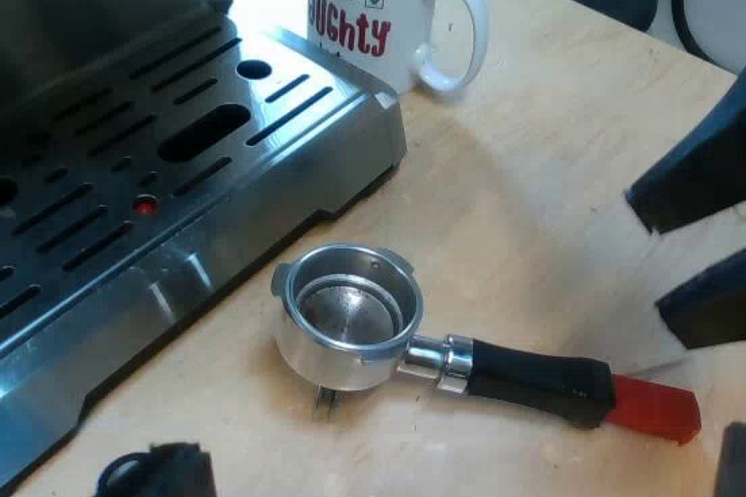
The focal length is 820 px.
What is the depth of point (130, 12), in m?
0.43
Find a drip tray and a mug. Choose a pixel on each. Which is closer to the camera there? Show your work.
Drip tray: at (172, 165), depth ≈ 38.9 cm
Mug: at (370, 12), depth ≈ 49.1 cm
Depths: 38.9 < 49.1
Answer: drip tray
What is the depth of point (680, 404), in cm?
39.5
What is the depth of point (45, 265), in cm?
34.0
